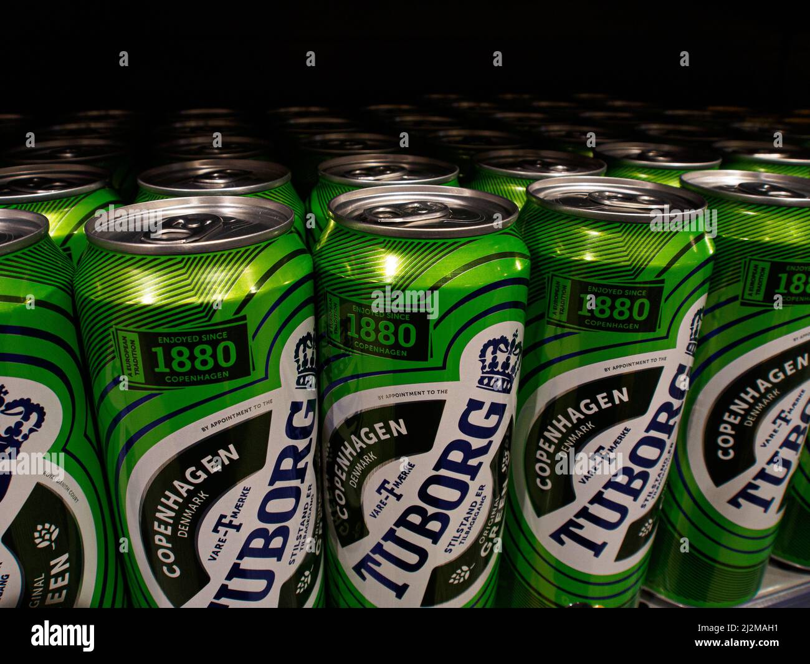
the can lid at (188, 226) longest visible dimension: 5.8 centimetres
the green beer can at (599, 384) depth estimate: 28.5 centimetres
the pull tab at (407, 212) longest visible dimension: 2.6 centimetres
